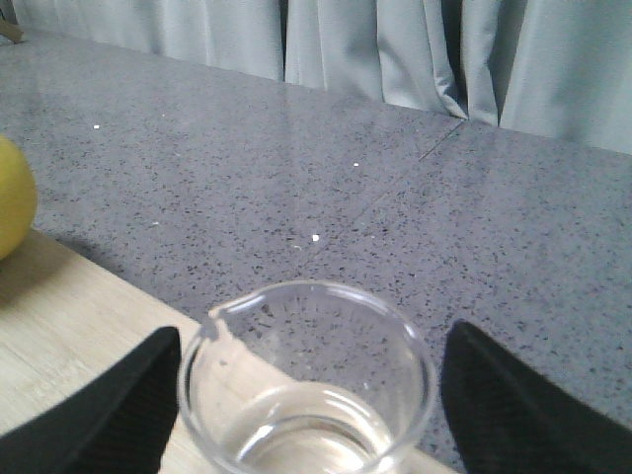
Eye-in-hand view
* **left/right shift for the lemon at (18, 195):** 4.7 inches left
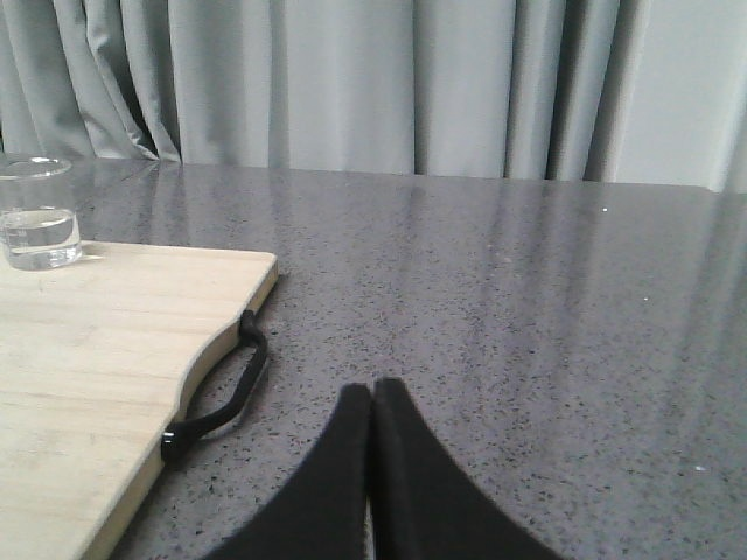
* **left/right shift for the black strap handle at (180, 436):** 3.1 inches left
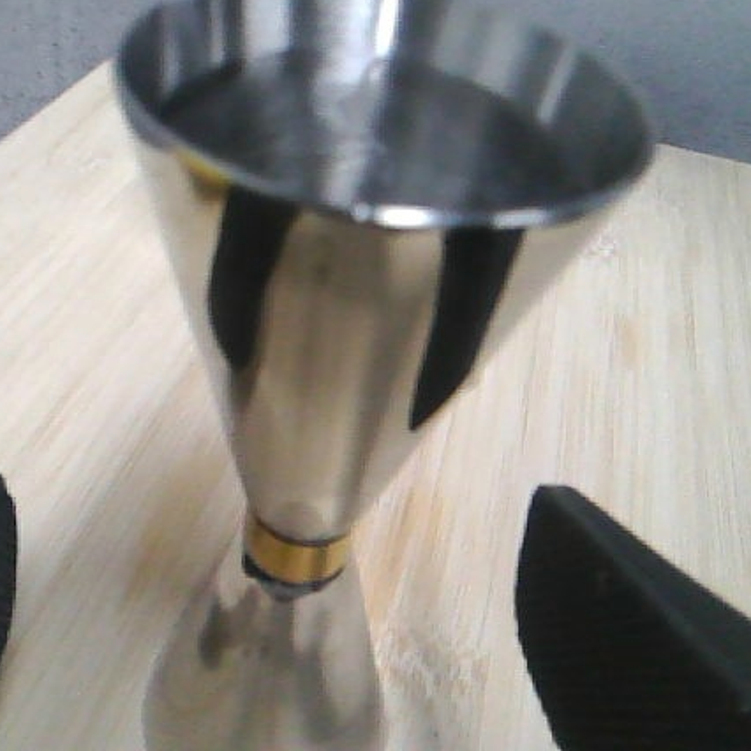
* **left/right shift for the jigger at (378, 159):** 0.5 inches right
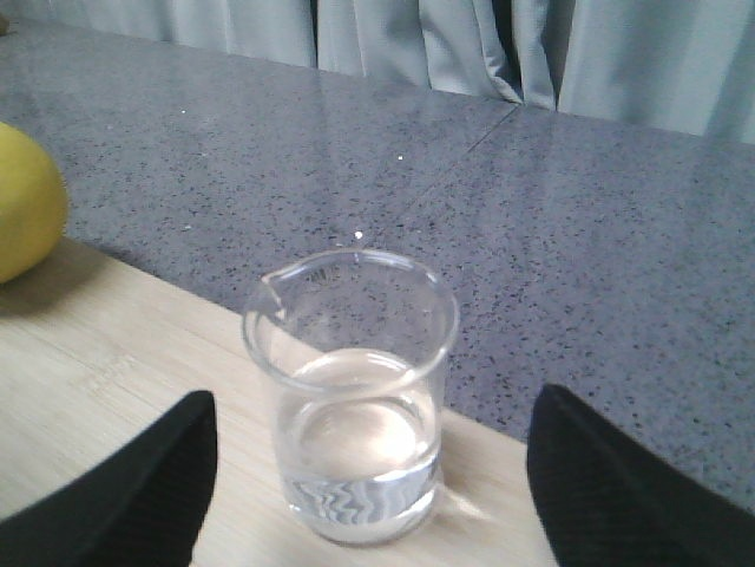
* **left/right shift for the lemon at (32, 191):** 5.0 inches left
